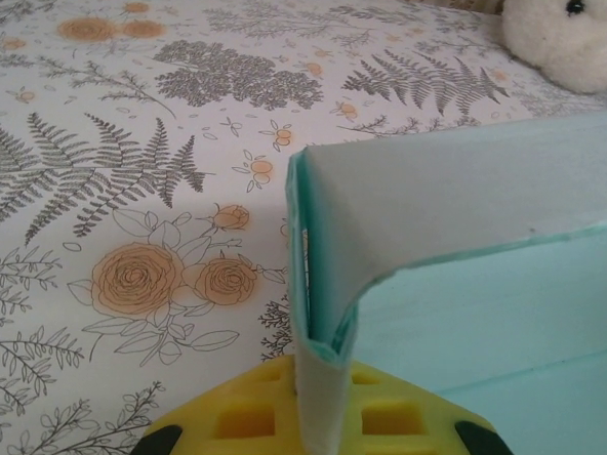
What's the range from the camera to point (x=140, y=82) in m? 0.283 metres
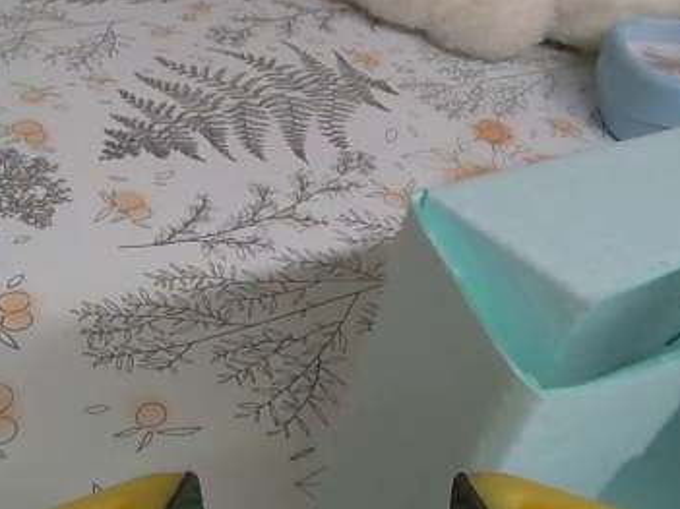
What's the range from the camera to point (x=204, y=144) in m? 0.310 metres
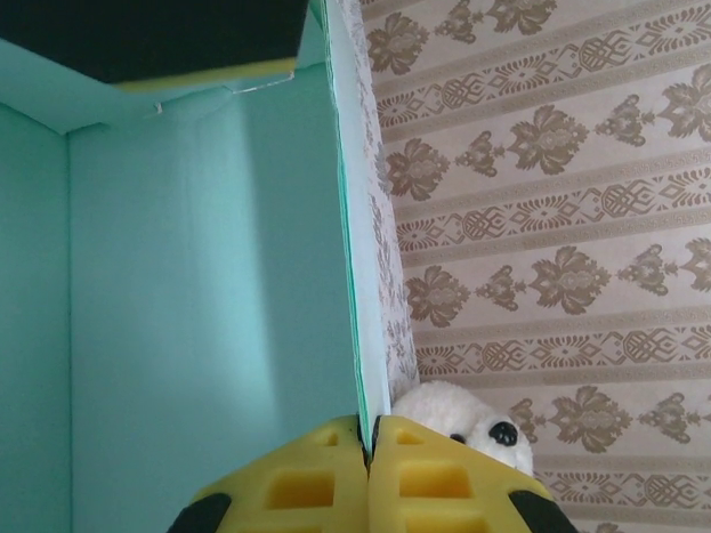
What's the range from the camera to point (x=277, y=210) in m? 0.180 metres
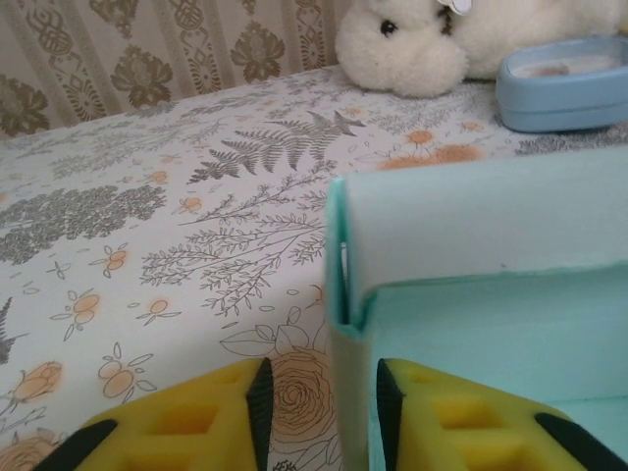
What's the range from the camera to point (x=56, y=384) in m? 0.168 metres
